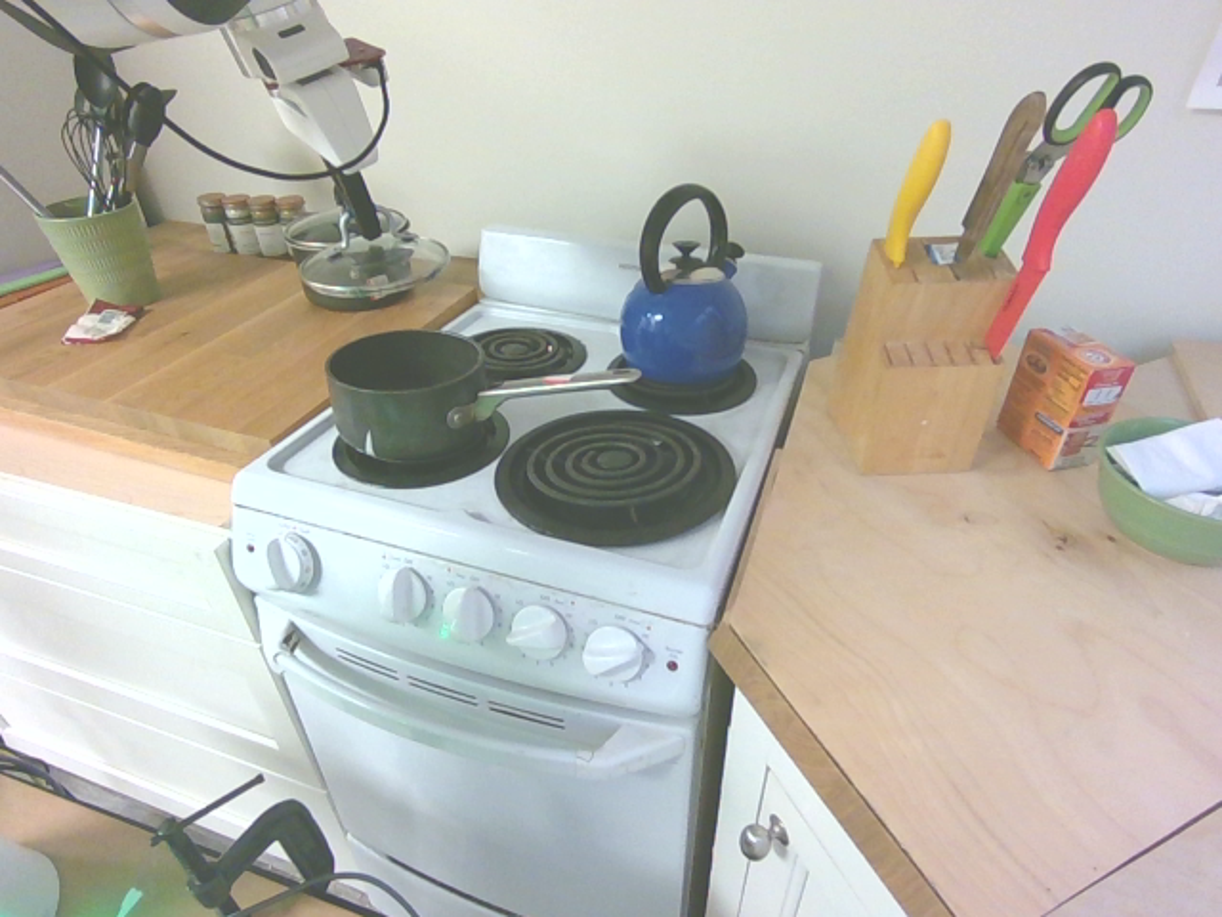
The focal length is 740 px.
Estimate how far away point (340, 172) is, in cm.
71.3
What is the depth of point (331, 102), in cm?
61.0
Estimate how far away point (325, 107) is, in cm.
60.9
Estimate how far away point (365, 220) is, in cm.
75.9
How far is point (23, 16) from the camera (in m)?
0.540
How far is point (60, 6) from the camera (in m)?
0.531
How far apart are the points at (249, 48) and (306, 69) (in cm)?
5.7
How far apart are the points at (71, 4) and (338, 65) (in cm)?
18.1
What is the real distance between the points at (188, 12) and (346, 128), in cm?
13.1
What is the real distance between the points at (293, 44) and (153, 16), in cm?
9.6
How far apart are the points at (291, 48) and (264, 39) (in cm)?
2.9
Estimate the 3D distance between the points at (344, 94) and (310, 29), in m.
0.053
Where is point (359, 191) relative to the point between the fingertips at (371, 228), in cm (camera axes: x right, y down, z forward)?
0.1, -2.4, -3.9
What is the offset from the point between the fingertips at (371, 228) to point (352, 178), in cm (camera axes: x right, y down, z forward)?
-0.2, -3.2, -5.2
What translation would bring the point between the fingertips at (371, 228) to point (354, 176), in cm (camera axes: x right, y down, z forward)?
0.0, -3.4, -5.2
